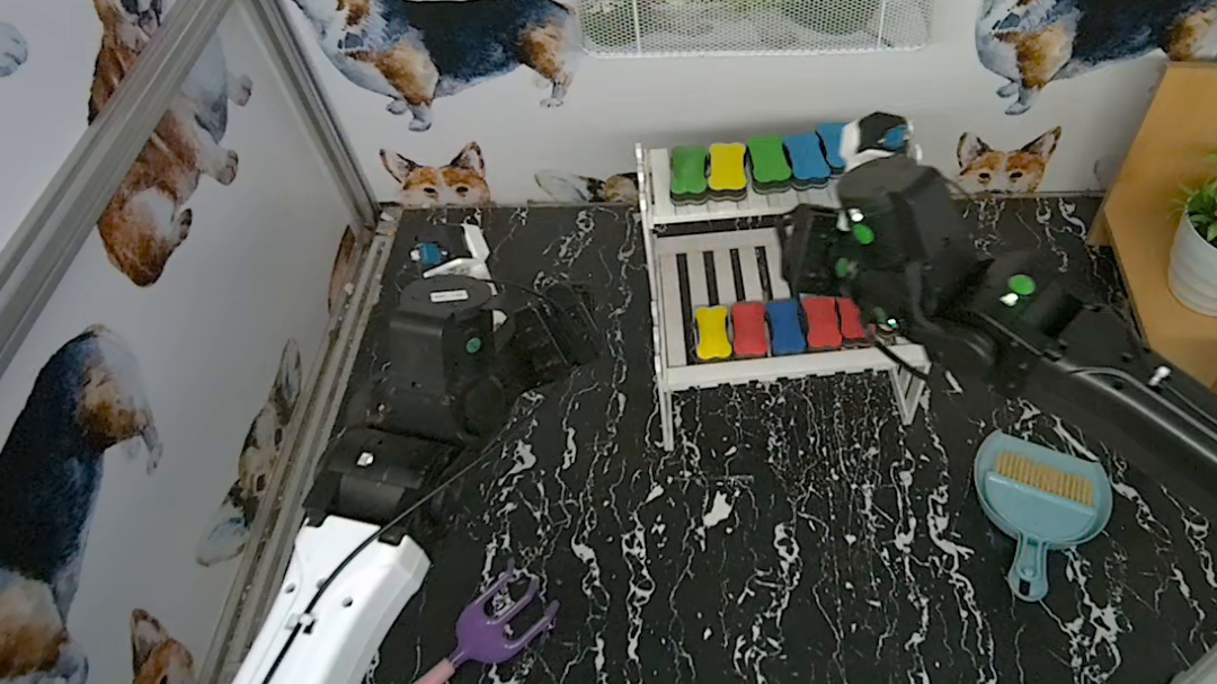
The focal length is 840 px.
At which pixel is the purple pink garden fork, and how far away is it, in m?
(485, 634), 0.852 m
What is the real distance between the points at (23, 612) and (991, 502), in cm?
87.4
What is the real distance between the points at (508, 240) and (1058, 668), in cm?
86.3
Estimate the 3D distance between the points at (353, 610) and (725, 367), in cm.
49.1
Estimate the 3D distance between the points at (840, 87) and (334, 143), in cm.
69.0
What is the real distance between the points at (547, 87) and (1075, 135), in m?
0.754
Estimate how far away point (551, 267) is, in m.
1.174
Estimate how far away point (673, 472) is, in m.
0.970
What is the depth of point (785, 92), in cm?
113.7
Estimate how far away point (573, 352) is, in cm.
67.2
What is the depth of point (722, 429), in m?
1.006
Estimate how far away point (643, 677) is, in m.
0.825
